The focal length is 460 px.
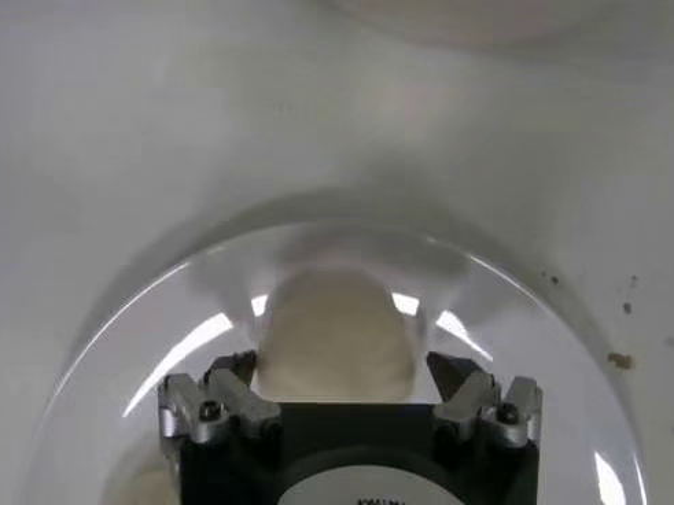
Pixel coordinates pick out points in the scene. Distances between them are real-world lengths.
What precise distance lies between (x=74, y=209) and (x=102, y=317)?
62mm

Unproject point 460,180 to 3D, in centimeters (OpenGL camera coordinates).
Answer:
(6.9, 4.0, -25.9)

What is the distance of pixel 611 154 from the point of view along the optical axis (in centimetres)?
26.4

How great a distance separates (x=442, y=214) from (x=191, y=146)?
0.146m

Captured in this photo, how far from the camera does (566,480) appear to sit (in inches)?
9.72

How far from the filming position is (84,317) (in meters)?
0.245

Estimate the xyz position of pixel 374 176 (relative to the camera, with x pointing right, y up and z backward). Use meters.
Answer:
(0.021, 0.043, -0.257)

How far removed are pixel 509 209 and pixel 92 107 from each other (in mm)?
242

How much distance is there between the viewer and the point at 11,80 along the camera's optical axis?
24.9cm

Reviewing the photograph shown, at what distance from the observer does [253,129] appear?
255 millimetres

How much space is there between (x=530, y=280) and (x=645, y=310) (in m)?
0.068

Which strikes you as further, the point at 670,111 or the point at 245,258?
the point at 670,111

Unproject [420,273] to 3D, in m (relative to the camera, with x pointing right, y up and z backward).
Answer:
(0.044, -0.011, -0.243)

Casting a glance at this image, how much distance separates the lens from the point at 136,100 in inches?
9.95

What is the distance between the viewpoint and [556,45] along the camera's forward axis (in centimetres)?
26.6

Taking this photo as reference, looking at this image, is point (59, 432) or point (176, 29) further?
point (176, 29)

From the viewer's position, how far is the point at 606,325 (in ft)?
0.846

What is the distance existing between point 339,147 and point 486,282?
0.108m

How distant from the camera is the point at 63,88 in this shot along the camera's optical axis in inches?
9.88

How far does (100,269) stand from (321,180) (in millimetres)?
132
